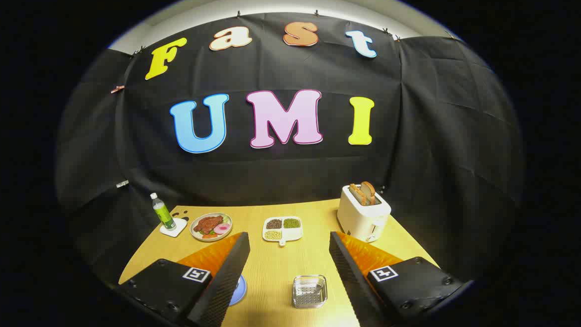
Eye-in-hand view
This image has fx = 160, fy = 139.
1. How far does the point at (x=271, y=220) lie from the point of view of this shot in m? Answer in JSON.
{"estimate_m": 0.654}
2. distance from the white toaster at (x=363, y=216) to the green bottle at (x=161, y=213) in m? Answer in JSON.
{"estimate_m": 0.804}
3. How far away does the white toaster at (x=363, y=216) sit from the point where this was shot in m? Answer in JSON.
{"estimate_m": 0.410}
